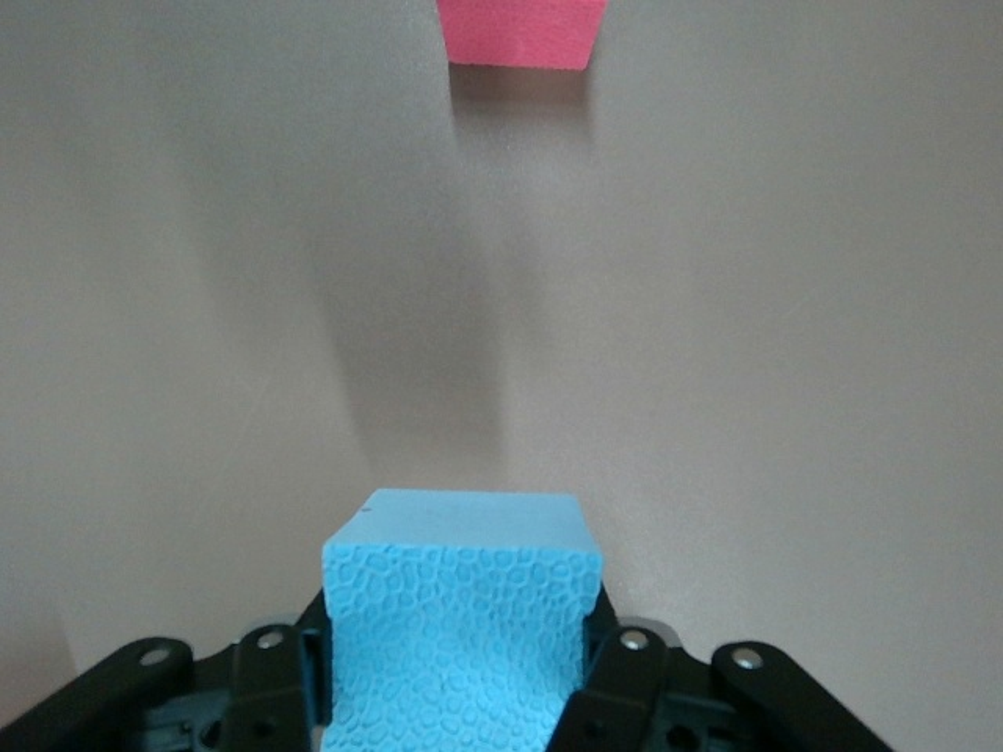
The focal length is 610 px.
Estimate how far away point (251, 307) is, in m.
0.274
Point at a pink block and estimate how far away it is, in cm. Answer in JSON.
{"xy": [489, 32], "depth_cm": 23.2}
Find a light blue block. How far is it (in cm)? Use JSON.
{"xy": [461, 594], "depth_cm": 12.0}
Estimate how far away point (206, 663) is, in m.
0.115
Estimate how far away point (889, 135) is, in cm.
26.5
